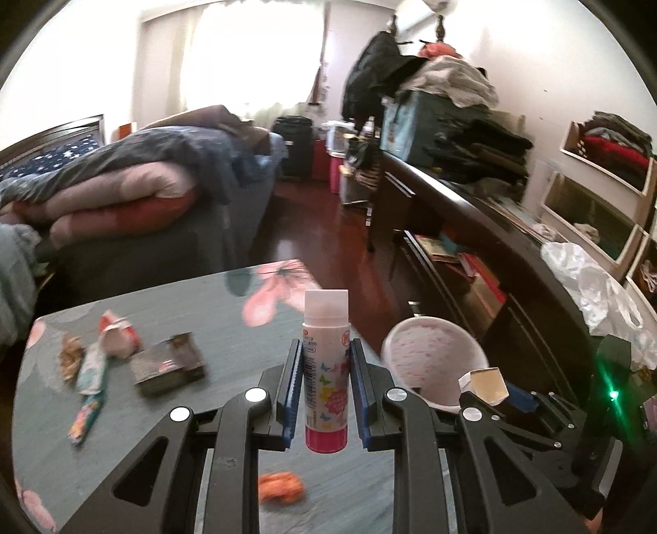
Question: Locate a crumpled carton with one point. Not visible? Then just say none.
Answer: (117, 337)

Question: Do you have the floral table in sight? Reply YES or NO.
Answer: YES.

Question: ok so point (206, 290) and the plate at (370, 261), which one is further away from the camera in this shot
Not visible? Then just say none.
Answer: none

Question: What's the distance from my viewpoint to point (379, 433)? Give it in cm. Roughly is fine.
Answer: 6

Question: does point (325, 189) sit closer to the lens than point (265, 336) does
Reply YES or NO.
Answer: NO.

Question: What is the depth value of the bed at (123, 197)? Give it in cm. Roughly is fine. Not visible? Then just say none.
Answer: 42

Question: Point to an orange scrap, then give the depth in cm. Not visible? Then just say none.
Answer: (281, 487), 16 cm

